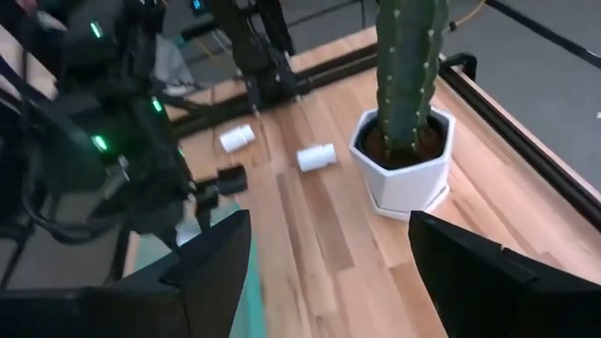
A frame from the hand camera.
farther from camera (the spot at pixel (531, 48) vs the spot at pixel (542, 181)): spot at pixel (531, 48)
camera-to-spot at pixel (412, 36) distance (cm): 28
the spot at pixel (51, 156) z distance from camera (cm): 24
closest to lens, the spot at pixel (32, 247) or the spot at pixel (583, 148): spot at pixel (583, 148)
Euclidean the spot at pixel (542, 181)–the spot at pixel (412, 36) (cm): 35
